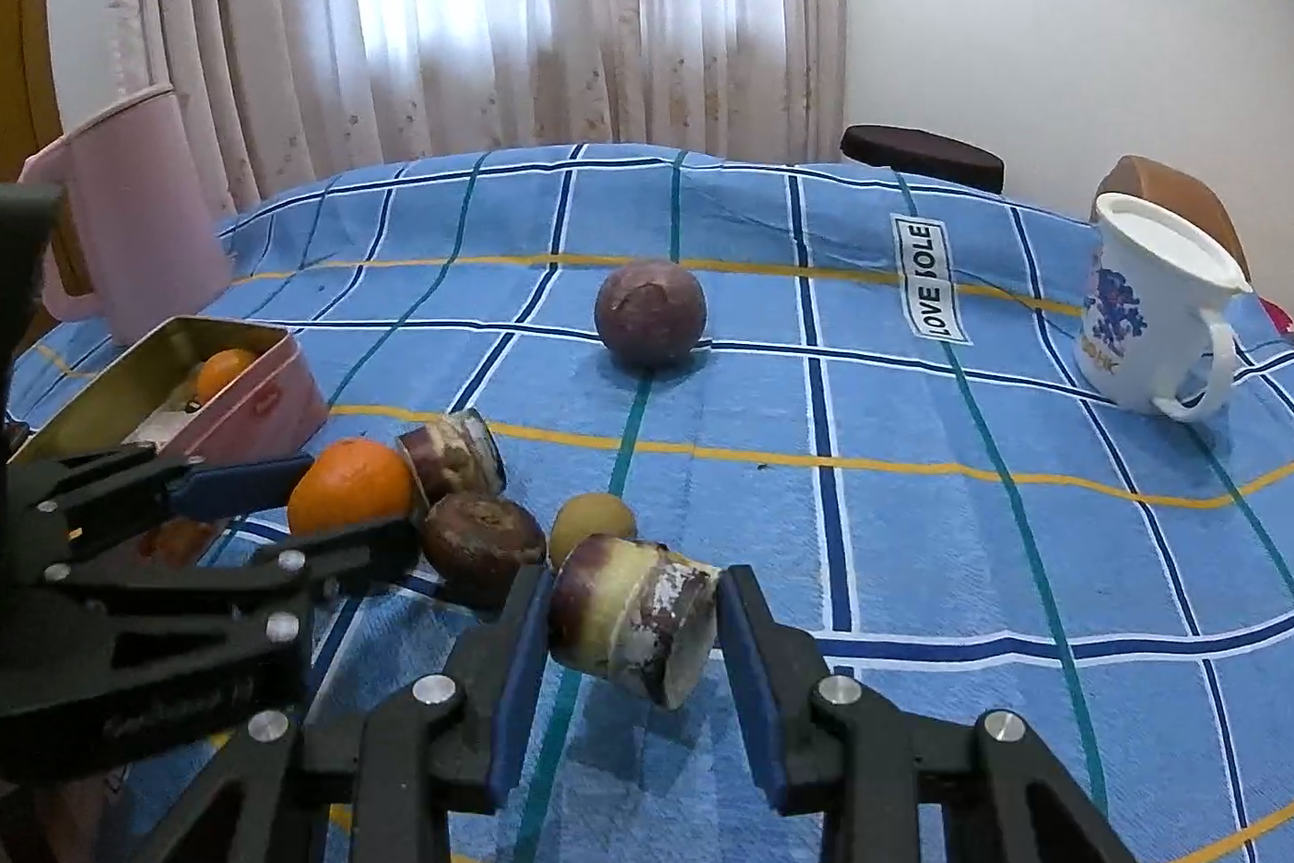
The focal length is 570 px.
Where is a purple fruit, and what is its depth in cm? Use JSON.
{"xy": [652, 305], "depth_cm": 23.5}
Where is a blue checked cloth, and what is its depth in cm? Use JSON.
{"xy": [980, 538], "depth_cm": 16.6}
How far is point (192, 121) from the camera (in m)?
0.637
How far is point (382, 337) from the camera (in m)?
0.301
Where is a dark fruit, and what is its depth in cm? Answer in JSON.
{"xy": [477, 542], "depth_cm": 15.5}
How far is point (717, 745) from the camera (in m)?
0.128
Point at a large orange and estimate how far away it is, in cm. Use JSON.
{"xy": [359, 480], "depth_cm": 15.9}
